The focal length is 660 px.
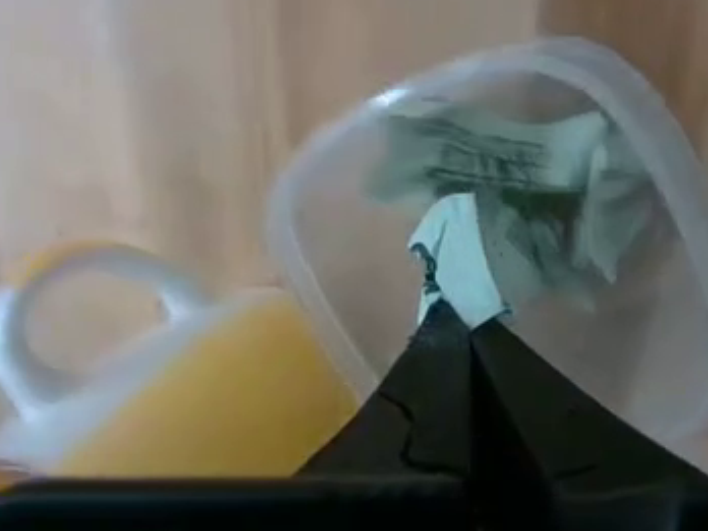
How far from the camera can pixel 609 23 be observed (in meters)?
0.15

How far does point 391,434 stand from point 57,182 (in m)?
0.24

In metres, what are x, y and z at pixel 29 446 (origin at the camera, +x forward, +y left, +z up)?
(0.165, 0.077, -0.043)

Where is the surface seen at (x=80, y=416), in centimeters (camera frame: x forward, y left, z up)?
(16.9, 6.6, -3.7)

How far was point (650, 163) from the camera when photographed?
0.15 metres

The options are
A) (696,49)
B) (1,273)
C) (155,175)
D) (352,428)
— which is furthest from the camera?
(1,273)

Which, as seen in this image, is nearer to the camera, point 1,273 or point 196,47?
point 196,47

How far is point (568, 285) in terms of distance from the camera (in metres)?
0.18

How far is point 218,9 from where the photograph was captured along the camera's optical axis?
19.7cm

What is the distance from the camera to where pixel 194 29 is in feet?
0.67

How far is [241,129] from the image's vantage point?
0.21 m

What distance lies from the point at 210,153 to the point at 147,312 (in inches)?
3.49

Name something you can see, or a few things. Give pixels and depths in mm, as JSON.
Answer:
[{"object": "yellow mug", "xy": [171, 369], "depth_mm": 182}]

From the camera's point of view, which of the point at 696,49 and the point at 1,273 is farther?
the point at 1,273

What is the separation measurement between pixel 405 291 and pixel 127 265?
0.09 meters

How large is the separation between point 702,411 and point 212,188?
174mm

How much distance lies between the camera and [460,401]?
0.07 m

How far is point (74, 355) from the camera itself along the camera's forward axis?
1.065 ft
